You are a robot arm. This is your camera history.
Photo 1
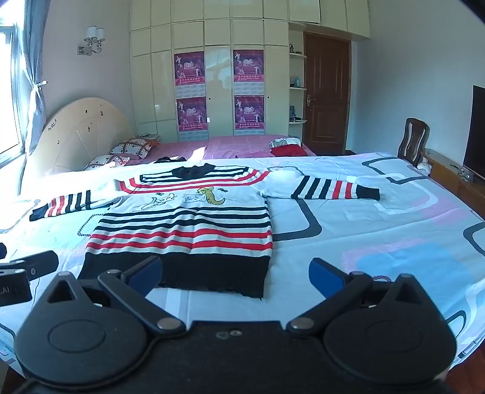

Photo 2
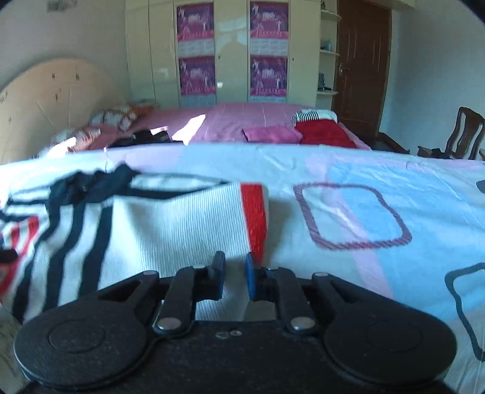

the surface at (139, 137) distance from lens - 0.87 m
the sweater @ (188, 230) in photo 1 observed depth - 0.47 m
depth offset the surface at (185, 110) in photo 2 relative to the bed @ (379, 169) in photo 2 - 1.54 m
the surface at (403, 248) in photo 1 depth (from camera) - 0.39 m
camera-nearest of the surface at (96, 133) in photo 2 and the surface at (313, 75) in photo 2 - the surface at (96, 133) in photo 2
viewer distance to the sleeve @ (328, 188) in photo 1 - 0.64 m
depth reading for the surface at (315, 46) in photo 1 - 2.71 m
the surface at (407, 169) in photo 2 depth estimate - 0.29 m
